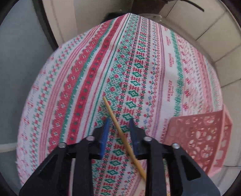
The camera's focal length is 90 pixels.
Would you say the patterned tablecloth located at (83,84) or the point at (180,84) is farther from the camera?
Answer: The point at (180,84) is further away.
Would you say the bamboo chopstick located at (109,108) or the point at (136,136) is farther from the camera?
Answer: The bamboo chopstick located at (109,108) is further away.
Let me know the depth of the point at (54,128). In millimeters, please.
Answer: I'd say 109 mm.
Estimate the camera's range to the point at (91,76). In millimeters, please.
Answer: Depth: 137 mm.
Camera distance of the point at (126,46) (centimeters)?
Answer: 16.2 cm or so.
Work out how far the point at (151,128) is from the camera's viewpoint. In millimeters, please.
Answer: 136 mm.
